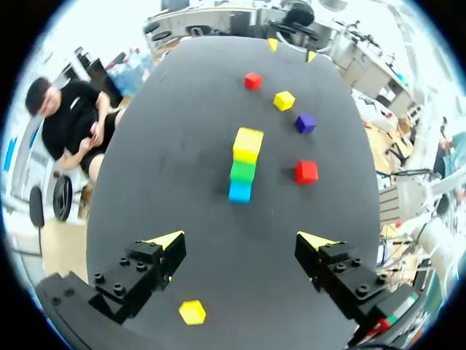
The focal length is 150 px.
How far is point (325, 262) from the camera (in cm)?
6.3
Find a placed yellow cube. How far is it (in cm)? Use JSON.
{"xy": [248, 141], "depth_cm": 18.1}
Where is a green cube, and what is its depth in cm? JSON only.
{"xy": [243, 171], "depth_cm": 20.2}
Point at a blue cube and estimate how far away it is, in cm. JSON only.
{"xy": [240, 189], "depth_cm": 22.2}
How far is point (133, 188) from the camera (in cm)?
24.6
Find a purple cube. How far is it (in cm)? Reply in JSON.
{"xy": [304, 123], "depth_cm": 27.1}
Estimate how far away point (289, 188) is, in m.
0.260
